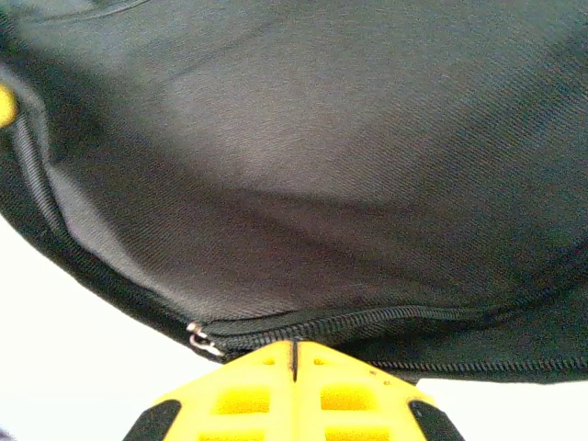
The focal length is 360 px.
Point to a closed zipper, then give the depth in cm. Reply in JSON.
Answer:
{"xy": [367, 318], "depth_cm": 13.2}

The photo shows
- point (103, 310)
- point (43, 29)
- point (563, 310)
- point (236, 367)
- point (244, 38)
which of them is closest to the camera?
point (236, 367)

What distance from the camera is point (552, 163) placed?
13.1 centimetres

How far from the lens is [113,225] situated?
169 millimetres

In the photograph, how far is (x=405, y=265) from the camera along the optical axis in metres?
0.14

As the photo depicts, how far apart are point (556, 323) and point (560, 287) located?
1.5cm

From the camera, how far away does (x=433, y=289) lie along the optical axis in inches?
5.54

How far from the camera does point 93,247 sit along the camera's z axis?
17.1cm

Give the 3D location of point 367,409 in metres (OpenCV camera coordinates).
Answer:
(0.015, 0.037, 0.071)

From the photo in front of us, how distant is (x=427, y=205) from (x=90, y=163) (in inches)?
6.40

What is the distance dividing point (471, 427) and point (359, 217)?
12.9cm

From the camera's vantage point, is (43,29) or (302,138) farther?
(43,29)

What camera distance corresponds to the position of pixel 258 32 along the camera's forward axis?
0.518 ft

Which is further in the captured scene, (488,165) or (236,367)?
(488,165)

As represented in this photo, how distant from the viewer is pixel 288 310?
0.475ft

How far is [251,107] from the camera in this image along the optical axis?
160 mm

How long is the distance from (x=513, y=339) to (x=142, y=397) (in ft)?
0.79

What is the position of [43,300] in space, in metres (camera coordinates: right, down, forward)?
(-0.206, 0.063, 0.293)
